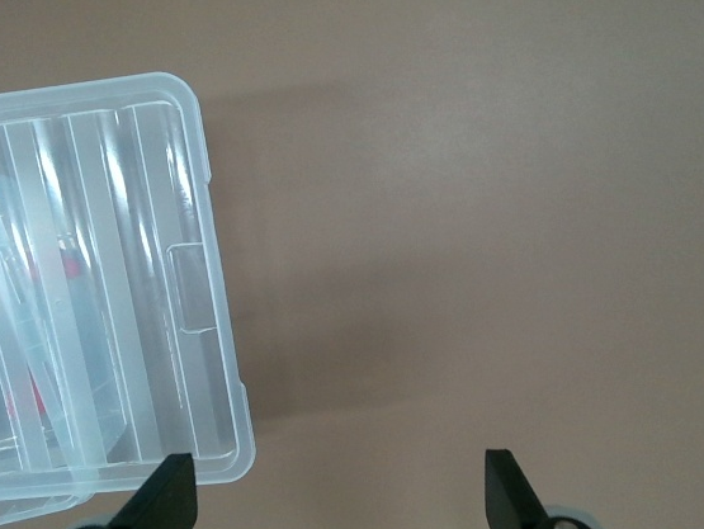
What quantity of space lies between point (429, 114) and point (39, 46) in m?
0.488

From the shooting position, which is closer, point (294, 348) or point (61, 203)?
point (61, 203)

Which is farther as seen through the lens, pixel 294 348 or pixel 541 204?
pixel 294 348

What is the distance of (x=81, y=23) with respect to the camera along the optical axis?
24.41 inches

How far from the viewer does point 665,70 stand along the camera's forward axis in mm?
562

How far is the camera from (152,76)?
1.474ft

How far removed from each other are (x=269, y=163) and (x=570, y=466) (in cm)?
55.7

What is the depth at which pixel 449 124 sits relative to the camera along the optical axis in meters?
0.593

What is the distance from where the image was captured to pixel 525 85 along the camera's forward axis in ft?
1.899

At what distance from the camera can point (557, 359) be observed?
2.013 ft

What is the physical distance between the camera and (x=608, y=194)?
58.5 centimetres

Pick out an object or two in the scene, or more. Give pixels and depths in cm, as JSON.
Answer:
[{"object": "lid", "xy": [103, 293], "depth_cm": 49.8}]

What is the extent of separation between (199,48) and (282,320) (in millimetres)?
349

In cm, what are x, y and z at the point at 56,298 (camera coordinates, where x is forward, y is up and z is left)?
(50.2, -3.5, 29.6)

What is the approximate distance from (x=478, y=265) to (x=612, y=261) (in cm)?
16.5

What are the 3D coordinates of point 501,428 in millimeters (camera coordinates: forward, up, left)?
(631, -216, -197)

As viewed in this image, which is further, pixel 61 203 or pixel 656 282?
pixel 656 282

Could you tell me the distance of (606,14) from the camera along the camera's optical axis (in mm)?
561
